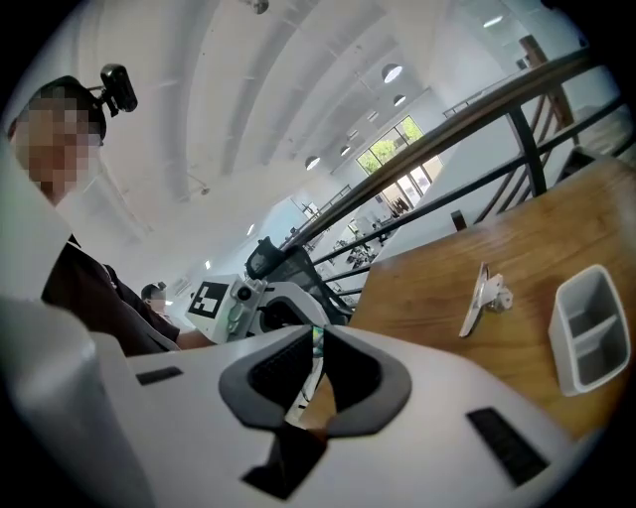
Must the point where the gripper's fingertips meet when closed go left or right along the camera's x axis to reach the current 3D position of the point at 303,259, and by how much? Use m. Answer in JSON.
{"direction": "left", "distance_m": 0.066}

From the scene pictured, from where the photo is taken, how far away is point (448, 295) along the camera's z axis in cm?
27.0

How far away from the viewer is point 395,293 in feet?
1.350

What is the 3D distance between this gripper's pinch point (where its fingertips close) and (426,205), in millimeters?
635

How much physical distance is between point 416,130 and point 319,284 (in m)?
7.790

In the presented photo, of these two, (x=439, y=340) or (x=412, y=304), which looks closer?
(x=439, y=340)

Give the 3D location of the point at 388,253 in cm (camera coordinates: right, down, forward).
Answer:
(121.9, 6.5, 241.0)

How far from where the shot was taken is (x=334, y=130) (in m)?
5.083

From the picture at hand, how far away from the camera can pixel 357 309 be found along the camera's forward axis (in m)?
0.484

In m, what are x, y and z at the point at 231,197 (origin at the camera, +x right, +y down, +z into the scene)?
(-2.780, -1.687, 4.341)

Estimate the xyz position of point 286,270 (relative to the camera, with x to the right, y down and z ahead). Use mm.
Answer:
(-185, 128, 909)

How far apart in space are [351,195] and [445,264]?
1.476 ft

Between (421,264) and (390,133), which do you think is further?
(390,133)

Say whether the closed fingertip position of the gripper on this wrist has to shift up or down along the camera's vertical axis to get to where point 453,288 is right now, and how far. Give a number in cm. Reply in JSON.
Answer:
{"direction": "down", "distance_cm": 3.7}

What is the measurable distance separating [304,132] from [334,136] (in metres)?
1.843

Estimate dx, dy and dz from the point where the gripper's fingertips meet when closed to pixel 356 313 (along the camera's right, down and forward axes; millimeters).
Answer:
(140, 160, 365)

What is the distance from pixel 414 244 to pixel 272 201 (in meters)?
5.275

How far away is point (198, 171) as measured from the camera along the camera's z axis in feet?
9.171

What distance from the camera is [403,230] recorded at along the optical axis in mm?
2091

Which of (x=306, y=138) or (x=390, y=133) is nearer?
(x=306, y=138)

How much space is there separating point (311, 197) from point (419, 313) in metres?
6.816

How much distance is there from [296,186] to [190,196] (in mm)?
4248

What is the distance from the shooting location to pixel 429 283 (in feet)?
1.105

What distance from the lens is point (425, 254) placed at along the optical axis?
1.392 feet

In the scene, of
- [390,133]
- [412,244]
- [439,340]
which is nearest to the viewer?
[439,340]

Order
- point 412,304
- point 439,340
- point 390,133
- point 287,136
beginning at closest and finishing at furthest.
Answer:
point 439,340 < point 412,304 < point 287,136 < point 390,133

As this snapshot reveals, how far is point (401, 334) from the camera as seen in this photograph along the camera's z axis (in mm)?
294
